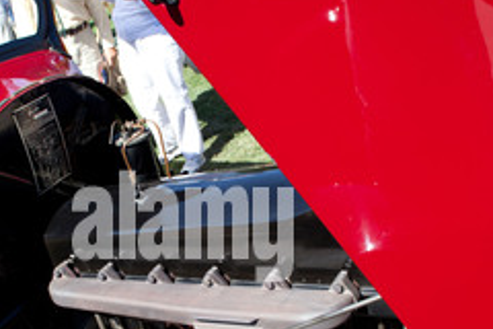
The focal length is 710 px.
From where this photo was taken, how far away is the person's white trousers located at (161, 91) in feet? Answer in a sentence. I'd say 12 ft.
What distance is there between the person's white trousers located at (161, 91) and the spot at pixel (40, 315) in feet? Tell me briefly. About 7 ft.
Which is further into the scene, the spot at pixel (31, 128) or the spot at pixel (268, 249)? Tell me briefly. The spot at pixel (31, 128), I'd say.
